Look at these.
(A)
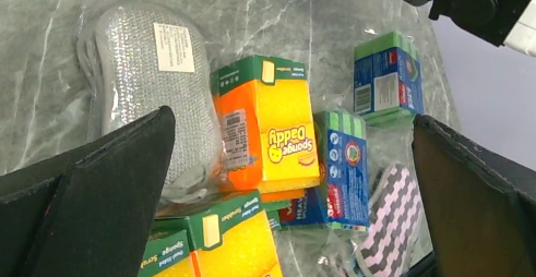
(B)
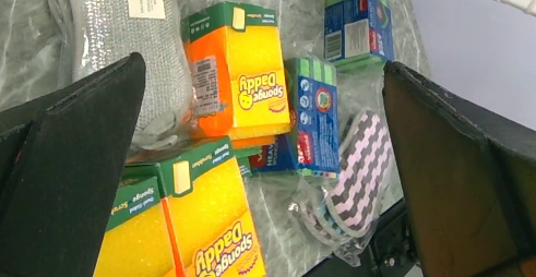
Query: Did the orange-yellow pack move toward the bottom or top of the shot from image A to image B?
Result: Top.
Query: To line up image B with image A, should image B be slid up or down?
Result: Down.
